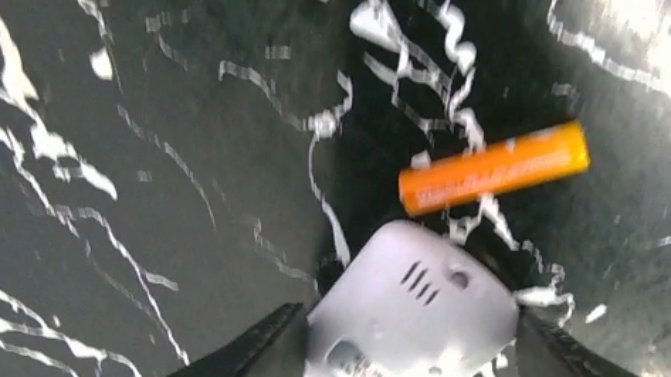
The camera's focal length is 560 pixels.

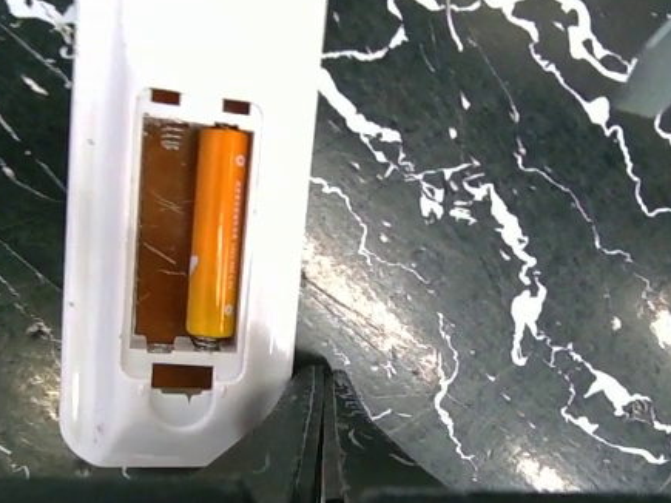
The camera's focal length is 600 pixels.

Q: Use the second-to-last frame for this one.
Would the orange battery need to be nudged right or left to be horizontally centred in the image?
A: left
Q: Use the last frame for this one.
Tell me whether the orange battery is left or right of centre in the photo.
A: left
